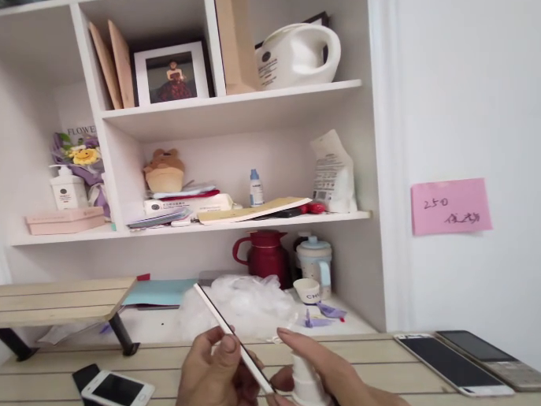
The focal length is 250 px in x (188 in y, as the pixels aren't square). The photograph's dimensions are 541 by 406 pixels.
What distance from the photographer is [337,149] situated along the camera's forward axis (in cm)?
61.5

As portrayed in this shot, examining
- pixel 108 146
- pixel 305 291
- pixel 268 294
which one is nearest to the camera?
pixel 108 146

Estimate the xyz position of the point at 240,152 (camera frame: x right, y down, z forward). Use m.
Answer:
(-0.109, -0.240, 0.908)

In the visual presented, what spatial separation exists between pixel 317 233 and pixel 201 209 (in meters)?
0.412

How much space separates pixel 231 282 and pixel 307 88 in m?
0.699

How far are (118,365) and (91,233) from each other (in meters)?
0.378

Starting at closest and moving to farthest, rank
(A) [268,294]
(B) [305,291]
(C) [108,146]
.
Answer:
(C) [108,146] → (A) [268,294] → (B) [305,291]

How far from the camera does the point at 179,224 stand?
55.1cm

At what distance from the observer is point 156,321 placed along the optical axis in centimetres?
63.6

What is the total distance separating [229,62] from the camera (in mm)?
522

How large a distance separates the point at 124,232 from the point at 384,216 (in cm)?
55.8

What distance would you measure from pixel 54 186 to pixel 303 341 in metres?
0.826

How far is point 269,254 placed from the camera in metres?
0.846

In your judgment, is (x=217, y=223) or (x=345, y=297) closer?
(x=217, y=223)

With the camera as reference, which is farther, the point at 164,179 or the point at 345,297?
the point at 345,297

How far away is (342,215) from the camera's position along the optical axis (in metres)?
0.633

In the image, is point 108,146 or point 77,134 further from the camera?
point 77,134

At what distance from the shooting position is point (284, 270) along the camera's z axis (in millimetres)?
864

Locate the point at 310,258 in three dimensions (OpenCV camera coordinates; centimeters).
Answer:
(10.8, 21.7, 80.4)

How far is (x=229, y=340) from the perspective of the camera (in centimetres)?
22.8

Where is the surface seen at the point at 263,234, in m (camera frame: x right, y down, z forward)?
(-0.028, 0.137, 0.856)

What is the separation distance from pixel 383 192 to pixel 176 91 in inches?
21.60

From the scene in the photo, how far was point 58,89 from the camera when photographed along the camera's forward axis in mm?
696
